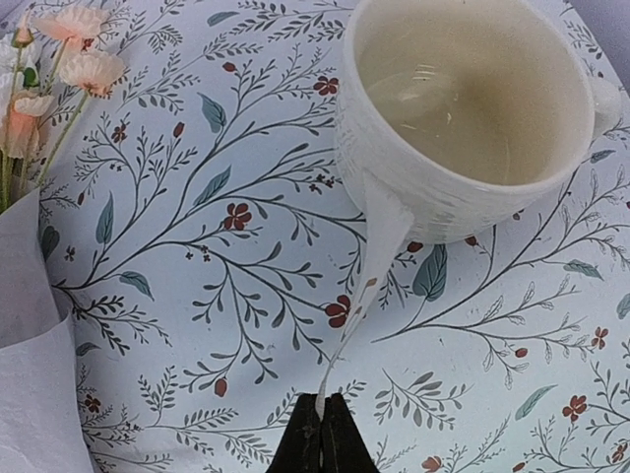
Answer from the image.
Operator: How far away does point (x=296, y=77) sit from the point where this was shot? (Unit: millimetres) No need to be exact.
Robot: 183
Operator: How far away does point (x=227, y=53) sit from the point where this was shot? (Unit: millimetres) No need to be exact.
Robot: 189
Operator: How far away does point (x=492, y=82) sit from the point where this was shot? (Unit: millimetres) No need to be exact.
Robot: 140
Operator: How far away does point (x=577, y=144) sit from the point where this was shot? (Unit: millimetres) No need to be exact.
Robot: 85
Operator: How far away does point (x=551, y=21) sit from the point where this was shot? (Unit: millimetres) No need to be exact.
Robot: 175
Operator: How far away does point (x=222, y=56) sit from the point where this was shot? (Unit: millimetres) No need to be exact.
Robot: 190
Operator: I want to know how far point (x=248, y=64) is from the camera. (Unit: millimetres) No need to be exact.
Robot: 187
